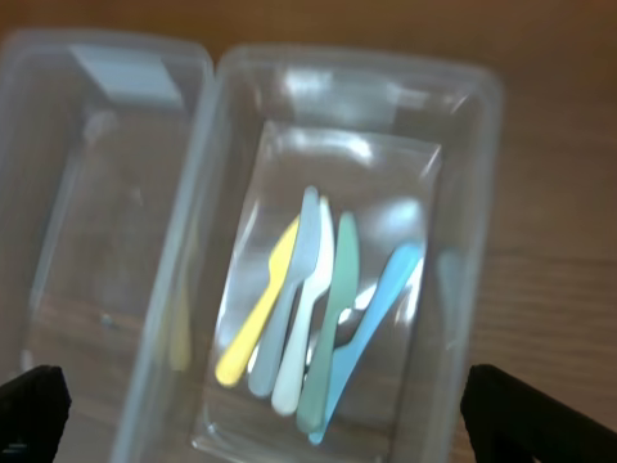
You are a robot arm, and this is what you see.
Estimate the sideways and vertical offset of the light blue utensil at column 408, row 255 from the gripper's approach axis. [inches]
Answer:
4.6 in to the right, 3.4 in down
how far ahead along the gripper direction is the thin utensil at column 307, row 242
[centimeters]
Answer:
24.5 cm
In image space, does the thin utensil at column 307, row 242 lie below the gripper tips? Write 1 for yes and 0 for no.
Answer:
0
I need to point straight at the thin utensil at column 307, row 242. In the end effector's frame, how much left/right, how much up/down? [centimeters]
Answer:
3.9 cm to the right, 8.5 cm down
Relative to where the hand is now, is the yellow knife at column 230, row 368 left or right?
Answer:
left
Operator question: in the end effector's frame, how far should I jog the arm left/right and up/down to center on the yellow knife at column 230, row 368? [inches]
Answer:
1.0 in to the left, 7.1 in down
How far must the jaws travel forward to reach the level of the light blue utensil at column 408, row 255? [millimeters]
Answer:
223 mm
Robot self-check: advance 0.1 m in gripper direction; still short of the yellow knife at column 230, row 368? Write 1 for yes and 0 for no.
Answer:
1
